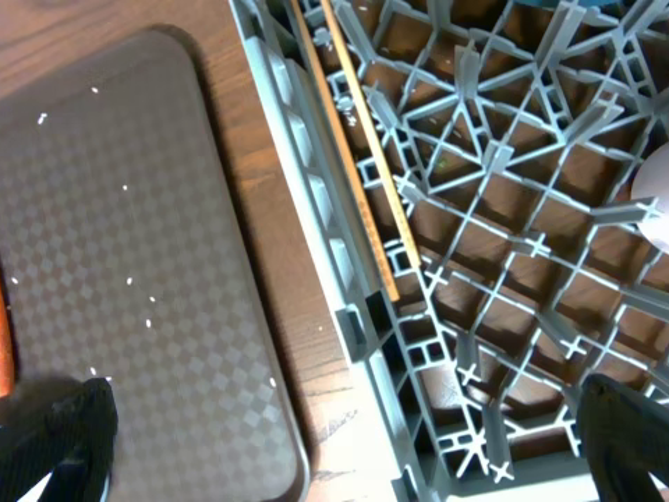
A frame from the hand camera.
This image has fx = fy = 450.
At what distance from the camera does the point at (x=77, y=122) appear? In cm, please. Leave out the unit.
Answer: 40.4
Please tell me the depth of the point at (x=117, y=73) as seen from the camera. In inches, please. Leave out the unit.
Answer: 15.4
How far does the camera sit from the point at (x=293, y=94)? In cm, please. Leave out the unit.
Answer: 28.3
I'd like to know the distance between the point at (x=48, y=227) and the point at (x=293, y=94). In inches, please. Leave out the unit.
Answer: 11.1
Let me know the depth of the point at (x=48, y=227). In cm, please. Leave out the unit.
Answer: 41.8
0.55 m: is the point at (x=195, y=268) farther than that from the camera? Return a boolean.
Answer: false
